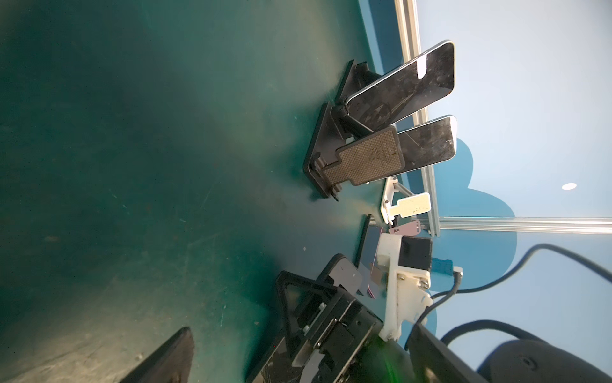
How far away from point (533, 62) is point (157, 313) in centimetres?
69.5

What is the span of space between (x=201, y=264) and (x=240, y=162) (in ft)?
0.27

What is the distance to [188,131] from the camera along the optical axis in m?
0.15

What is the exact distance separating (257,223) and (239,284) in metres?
0.05

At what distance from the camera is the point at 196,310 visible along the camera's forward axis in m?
0.16

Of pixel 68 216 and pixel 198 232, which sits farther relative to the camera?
pixel 198 232

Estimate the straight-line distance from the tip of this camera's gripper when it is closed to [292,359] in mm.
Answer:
79

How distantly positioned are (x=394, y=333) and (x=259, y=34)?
26.6 cm

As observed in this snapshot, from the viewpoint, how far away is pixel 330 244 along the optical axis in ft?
1.03

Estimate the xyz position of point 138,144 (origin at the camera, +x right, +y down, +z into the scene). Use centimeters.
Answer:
(-9.6, -3.5, 12.6)

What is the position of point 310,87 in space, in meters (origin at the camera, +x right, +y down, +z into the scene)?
(0.011, -0.141, 0.268)

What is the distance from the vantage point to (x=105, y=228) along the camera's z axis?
11.5 cm

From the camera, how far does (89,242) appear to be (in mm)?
110

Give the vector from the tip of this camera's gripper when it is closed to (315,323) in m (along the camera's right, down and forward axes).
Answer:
(0.011, 0.030, 0.067)

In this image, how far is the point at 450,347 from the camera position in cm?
67.5

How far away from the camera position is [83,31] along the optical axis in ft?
0.35

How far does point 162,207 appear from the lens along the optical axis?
13.7cm

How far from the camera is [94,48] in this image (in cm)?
11.1

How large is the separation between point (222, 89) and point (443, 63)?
0.911 feet

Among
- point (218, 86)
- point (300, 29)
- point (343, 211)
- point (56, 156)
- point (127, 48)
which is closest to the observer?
point (56, 156)

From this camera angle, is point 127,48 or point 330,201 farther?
point 330,201

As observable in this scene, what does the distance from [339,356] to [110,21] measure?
229 mm

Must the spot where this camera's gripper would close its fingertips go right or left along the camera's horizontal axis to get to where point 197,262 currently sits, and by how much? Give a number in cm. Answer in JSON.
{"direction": "left", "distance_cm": 7.5}

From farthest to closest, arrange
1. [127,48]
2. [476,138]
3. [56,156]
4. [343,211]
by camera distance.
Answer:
1. [476,138]
2. [343,211]
3. [127,48]
4. [56,156]

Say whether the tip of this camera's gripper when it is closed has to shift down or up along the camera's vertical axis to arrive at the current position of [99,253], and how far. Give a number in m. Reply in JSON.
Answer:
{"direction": "up", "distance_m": 0.029}

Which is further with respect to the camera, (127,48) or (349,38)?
(349,38)

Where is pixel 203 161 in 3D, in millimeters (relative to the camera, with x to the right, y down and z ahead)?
(-73, -31, 158)
